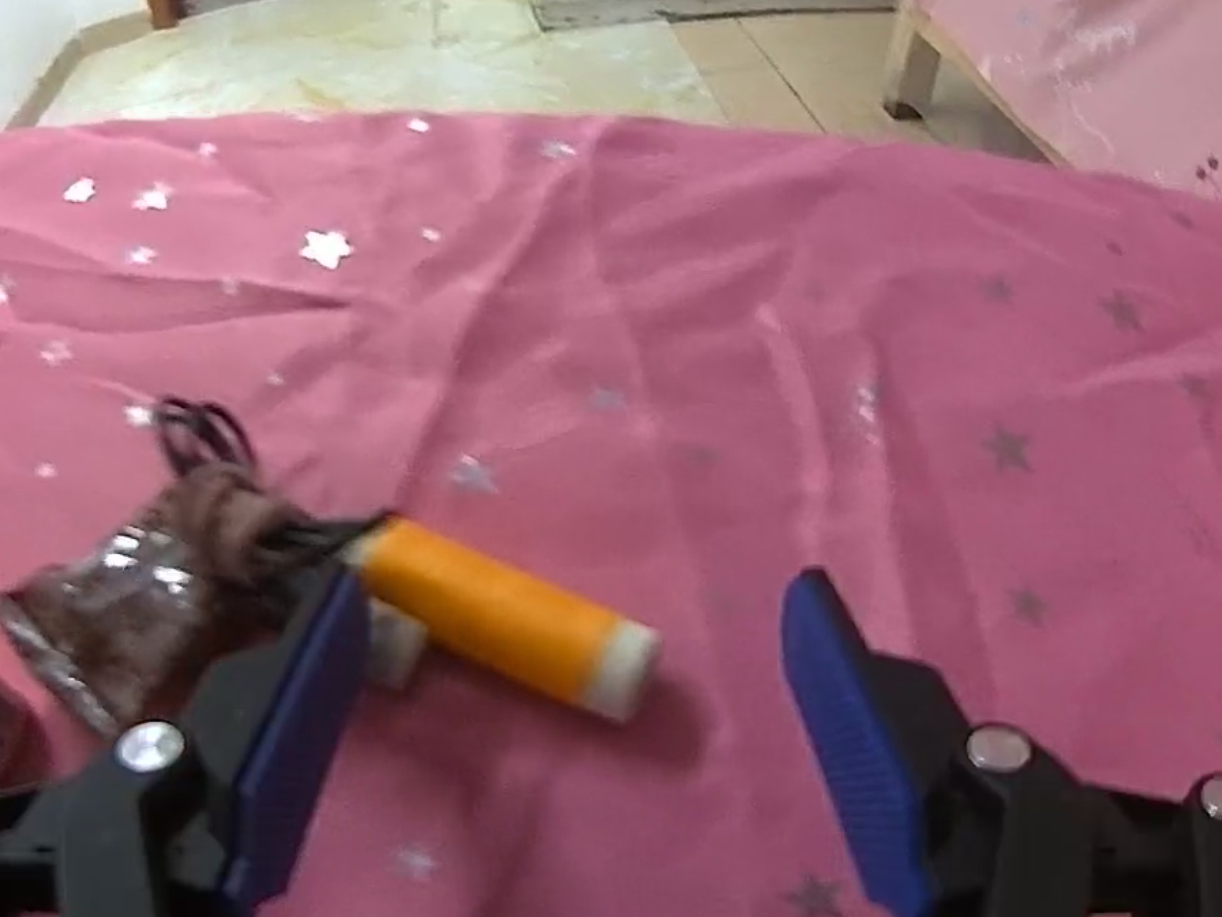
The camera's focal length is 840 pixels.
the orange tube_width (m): 0.02
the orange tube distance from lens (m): 0.13
